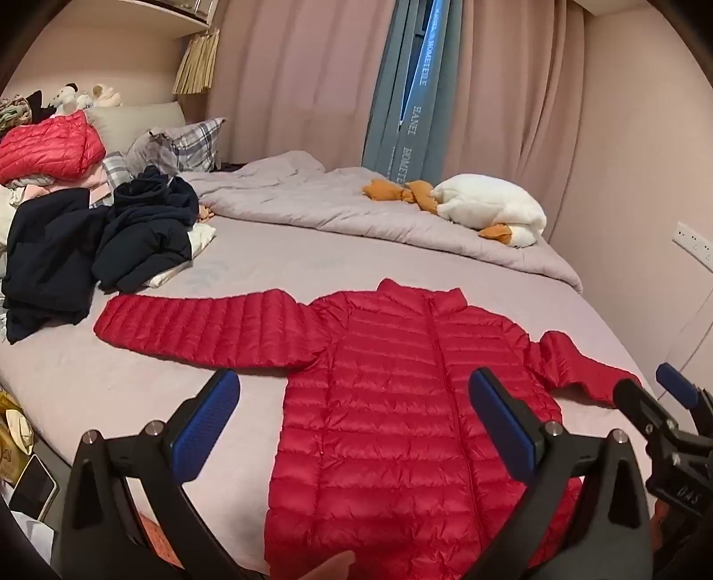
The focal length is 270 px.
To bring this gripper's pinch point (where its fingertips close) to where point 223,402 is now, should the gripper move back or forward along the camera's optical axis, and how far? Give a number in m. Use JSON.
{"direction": "back", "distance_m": 0.039}

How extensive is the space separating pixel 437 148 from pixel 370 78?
1.768 feet

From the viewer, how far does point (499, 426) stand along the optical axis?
0.257 feet

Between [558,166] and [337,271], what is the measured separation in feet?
5.24

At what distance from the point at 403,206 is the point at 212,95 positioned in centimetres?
134.9

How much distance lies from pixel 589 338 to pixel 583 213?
1.09 m

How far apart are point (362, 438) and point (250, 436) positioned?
132 millimetres

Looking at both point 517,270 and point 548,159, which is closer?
point 517,270

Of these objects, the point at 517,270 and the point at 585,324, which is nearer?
the point at 585,324

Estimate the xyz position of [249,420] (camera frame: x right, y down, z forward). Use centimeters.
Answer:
(-13.1, 15.6, 29.1)

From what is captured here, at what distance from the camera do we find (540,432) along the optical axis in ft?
0.21

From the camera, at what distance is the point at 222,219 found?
81.9cm

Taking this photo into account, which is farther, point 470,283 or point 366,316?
point 470,283

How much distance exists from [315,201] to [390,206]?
0.909 ft

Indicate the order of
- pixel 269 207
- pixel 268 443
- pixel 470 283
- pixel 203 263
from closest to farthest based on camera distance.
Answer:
pixel 268 443 < pixel 203 263 < pixel 470 283 < pixel 269 207

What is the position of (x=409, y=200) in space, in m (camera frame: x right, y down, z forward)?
(0.226, -0.396, 1.116)

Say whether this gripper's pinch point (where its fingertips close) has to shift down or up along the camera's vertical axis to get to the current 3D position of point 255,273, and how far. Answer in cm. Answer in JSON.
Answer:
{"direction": "up", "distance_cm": 7.7}

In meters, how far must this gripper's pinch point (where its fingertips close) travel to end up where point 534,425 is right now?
0.09

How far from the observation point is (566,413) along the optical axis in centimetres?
33.9

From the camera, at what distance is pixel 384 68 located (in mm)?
1069

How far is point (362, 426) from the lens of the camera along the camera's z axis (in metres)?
0.29

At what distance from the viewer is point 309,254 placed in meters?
0.70

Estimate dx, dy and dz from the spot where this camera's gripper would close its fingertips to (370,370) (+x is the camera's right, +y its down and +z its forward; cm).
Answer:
(2.0, 7.3, 23.9)

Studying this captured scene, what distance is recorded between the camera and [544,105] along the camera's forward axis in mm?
1034

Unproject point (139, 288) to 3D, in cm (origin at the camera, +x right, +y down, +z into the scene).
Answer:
(-46.5, -0.9, 45.0)

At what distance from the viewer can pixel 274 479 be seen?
222mm

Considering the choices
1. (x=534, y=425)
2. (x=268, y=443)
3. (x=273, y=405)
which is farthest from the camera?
(x=273, y=405)
